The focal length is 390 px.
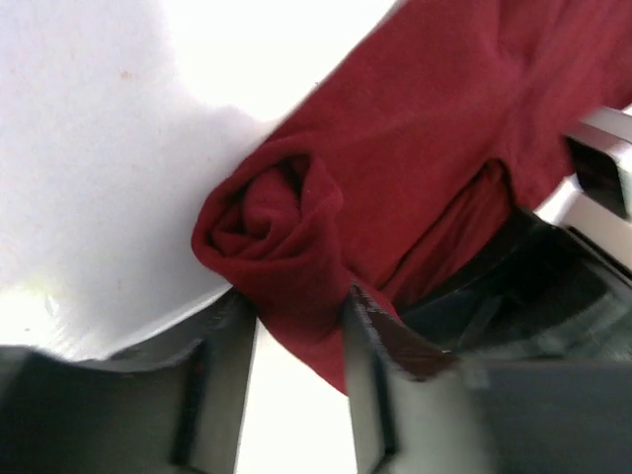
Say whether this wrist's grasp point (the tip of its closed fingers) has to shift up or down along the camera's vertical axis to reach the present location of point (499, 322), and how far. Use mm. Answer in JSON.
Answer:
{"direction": "down", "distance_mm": 24}

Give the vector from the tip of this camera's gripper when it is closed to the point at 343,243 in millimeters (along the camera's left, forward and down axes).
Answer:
(-19, 28, -16)

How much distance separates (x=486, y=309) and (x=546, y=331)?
51 mm

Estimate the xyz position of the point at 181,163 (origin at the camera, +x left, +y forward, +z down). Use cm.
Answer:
(4.1, 12.0, -2.4)

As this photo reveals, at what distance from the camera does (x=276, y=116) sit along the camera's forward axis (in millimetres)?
134

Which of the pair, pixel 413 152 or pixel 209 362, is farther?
pixel 413 152

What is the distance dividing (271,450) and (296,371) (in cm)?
5.9

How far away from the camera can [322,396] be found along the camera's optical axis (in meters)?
0.24

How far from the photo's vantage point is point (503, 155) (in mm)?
229

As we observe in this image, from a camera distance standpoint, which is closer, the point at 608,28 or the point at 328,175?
the point at 328,175

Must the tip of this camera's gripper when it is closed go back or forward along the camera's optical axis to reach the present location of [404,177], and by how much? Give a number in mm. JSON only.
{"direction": "forward", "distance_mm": 34}

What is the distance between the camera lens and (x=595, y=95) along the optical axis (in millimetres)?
281

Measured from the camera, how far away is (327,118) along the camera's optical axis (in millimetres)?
138

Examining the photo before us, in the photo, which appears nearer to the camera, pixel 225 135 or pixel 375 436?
pixel 375 436

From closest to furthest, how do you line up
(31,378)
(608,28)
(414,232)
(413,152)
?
(31,378), (413,152), (414,232), (608,28)

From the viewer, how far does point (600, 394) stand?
0.03 meters

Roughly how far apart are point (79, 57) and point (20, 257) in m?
0.05

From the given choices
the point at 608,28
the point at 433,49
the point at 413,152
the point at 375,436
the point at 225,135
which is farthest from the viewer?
the point at 608,28

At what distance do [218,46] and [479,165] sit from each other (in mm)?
165

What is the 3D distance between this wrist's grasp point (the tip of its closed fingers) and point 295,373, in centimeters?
8.3

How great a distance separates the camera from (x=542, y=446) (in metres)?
0.03

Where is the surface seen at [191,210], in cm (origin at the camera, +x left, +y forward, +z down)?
(4.1, 12.9, -1.0)

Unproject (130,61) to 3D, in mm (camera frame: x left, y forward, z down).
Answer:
(48, 100, -46)

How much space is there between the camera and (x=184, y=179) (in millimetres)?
123

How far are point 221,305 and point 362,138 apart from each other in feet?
0.27

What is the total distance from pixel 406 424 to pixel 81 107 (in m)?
0.10

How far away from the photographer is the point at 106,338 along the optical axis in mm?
129
